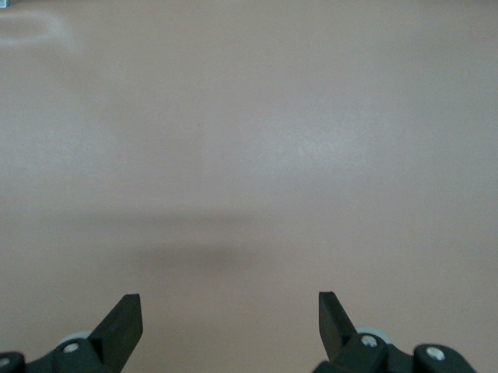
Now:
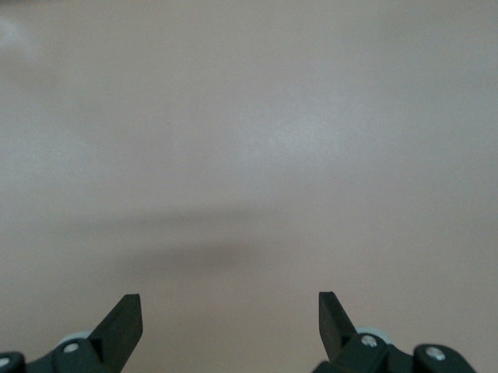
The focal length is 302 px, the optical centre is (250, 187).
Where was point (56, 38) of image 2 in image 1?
[98, 35]
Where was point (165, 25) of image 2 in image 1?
[204, 30]
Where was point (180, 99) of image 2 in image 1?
[213, 102]
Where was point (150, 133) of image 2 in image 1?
[181, 133]
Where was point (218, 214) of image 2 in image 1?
[241, 218]
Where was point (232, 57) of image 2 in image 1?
[267, 66]
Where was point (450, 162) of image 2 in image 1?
[479, 185]
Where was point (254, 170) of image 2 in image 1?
[281, 178]
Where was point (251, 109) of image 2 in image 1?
[282, 118]
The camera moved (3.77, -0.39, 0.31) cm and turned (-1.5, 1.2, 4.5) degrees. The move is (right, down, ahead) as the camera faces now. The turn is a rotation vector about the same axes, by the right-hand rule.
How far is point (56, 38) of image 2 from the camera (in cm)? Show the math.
Same point in image 1: (98, 35)
Lens distortion: small
With the camera's turn undone = (98, 35) rotated by (1.5, -1.2, -4.5) degrees = (76, 36)
Disparity in x = 76 - 56 = 20 px
Pixels from centre = 76 - 250 = -174 px
Depth = (focal length · move right - pixels from centre · move ahead) / disparity = (302 · 3.77 - (-174) · 0.31) / 20 = (1138.54 - (-53.94)) / 20 = 1192.48 / 20 = 59.6 cm
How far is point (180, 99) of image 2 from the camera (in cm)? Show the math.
Same point in image 1: (213, 102)
Lens distortion: small
With the camera's turn undone = (213, 102) rotated by (1.5, -1.2, -4.5) degrees = (199, 97)
Disparity in x = 199 - 180 = 19 px
Pixels from centre = 199 - 250 = -51 px
Depth = (focal length · move right - pixels from centre · move ahead) / disparity = (302 · 3.77 - (-51) · 0.31) / 19 = (1138.54 - (-15.81)) / 19 = 1154.35 / 19 = 60.8 cm
